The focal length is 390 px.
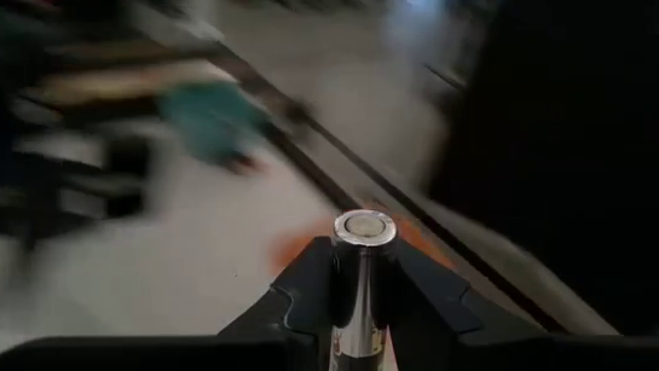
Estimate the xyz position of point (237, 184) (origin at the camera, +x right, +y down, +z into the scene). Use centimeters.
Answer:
(-12.0, -0.1, 51.0)

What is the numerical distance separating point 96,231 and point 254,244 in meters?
0.169

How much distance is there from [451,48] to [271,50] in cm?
163.2

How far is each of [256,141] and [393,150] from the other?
1637 mm

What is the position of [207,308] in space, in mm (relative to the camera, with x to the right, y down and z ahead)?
(-114, 114, 360)

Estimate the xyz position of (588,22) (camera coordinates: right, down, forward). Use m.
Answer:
(0.686, -0.433, 1.052)

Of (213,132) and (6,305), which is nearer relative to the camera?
(6,305)

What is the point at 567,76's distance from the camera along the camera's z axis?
113.2cm

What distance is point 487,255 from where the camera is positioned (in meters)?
1.719

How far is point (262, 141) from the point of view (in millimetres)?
599

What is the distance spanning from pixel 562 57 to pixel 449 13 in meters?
3.402

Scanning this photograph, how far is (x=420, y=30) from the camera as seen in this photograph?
4097 millimetres

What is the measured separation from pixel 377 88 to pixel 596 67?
1.812 m

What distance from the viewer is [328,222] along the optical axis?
0.477m

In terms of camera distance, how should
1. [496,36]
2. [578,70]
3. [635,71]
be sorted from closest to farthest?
1. [635,71]
2. [578,70]
3. [496,36]

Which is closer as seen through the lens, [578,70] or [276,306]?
[276,306]

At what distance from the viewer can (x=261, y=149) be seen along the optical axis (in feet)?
1.914

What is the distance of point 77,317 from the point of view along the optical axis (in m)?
0.332

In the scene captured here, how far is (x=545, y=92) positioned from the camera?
119.2cm

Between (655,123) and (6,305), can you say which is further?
(655,123)

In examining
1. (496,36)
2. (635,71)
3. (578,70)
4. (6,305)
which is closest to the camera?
(6,305)

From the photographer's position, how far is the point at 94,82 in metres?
0.643

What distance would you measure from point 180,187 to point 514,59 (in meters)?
1.129
